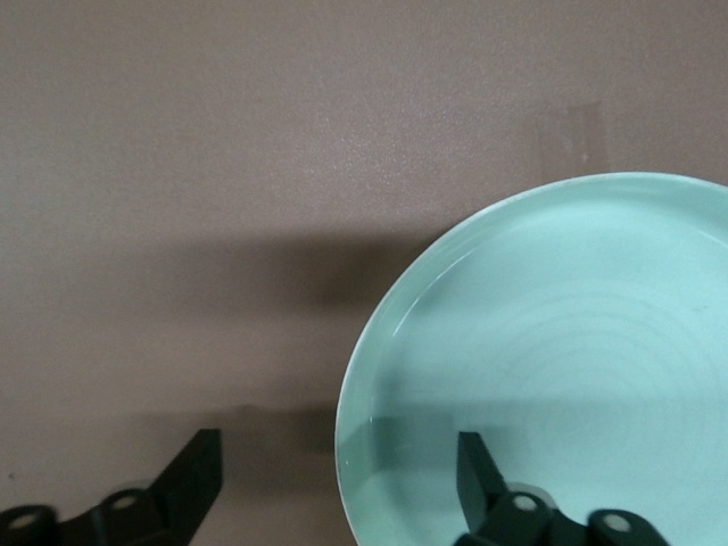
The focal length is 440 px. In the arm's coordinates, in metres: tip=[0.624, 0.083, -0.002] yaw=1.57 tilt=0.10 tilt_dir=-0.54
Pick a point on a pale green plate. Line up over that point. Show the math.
Pale green plate: at (557, 329)
Where the gripper would land: (339, 444)
Error right in the picture ≈ 0.079 m
Error up in the picture ≈ 0.043 m
Picture right, in the arm's axes = (cos(yaw), sin(yaw)) = (cos(1.57), sin(1.57)) = (0.001, 1.000)
Picture up, in the arm's axes = (-sin(yaw), cos(yaw)) = (-1.000, 0.001)
Move = error right × picture right + error up × picture up = 0.079 × (0.001, 1.000) + 0.043 × (-1.000, 0.001) = (-0.043, 0.079) m
New position = tip + move = (0.624, 0.083) + (-0.043, 0.079) = (0.581, 0.162) m
Distance to move = √((-0.043)² + 0.079²) = 0.090 m
Lined up already (within 0.02 m)? 0.090 ≥ 0.02, so no
